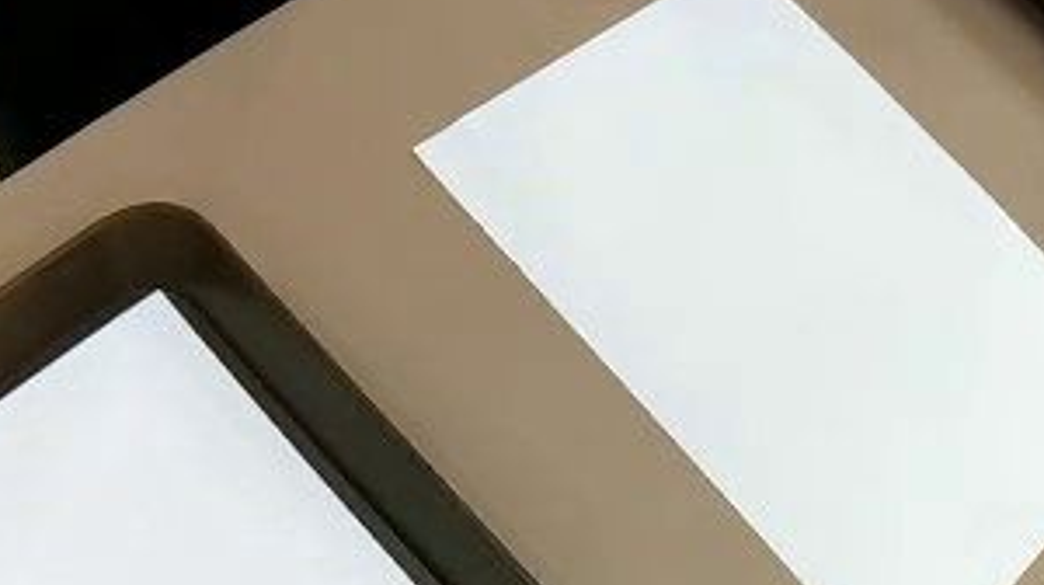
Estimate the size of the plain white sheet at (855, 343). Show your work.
Physical size ≈ 29.6 cm
Endpoints: (586, 44), (1040, 549)
Size in pixels = √((1040 - 586)² + (549 - 44)²) = 679 px
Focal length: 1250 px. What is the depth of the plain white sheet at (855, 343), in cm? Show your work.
Depth = focal length · physical size / size in pixels = 1250 · 29.6 / 679 = 54.5 cm
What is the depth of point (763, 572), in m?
0.470
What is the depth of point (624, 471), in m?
0.473
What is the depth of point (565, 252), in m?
0.499
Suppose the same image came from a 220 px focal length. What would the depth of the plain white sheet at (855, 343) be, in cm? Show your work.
Depth = focal length · physical size / size in pixels = 220 · 29.6 / 679 = 9.6 cm
